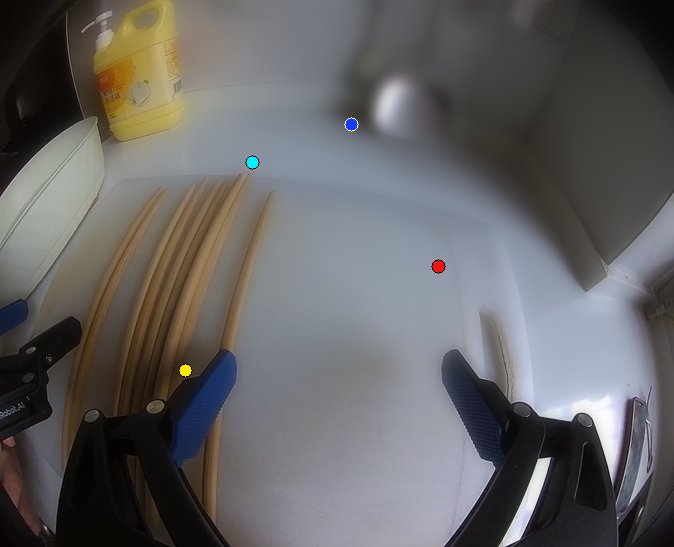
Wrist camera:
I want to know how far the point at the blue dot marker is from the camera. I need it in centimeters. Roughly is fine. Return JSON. {"estimate_cm": 29}
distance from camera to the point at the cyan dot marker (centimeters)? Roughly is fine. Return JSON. {"estimate_cm": 22}
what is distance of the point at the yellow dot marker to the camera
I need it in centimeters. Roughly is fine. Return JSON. {"estimate_cm": 11}
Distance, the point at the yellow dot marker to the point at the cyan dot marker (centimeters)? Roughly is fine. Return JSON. {"estimate_cm": 20}
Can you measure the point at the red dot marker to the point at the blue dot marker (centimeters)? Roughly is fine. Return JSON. {"estimate_cm": 24}
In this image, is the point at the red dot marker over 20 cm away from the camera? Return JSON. {"estimate": false}
